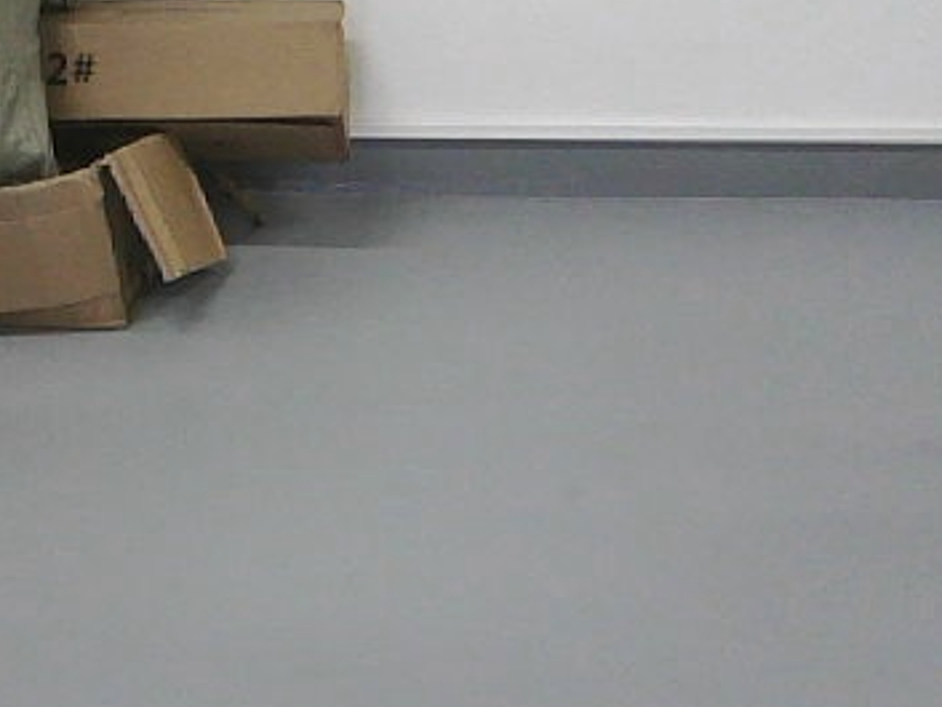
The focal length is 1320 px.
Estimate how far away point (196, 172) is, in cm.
236.0
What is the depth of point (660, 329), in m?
2.087
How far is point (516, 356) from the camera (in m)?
2.028
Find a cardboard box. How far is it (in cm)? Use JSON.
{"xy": [236, 76], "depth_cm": 214.5}
